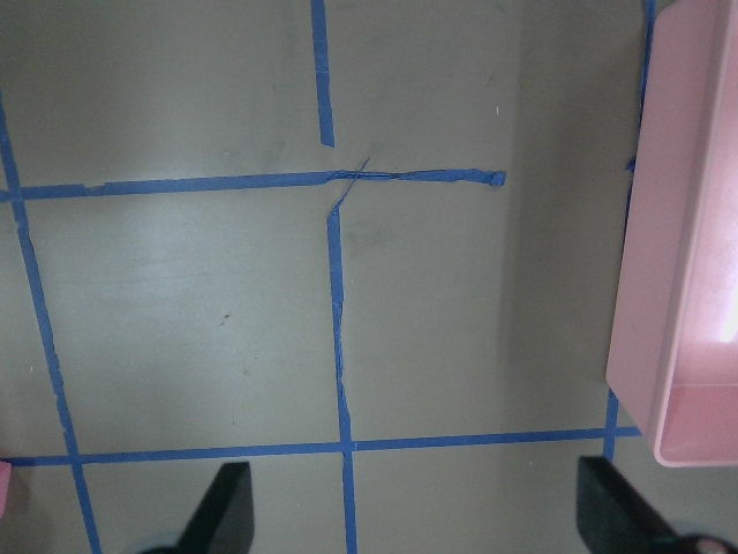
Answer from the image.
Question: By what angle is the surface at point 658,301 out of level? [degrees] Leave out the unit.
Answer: 85

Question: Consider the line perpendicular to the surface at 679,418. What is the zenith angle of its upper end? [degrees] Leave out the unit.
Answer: 88

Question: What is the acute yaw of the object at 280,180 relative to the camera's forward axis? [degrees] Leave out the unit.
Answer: 89

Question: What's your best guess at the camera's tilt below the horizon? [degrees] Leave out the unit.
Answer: 74

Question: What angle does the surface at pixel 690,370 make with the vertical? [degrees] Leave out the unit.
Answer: 90

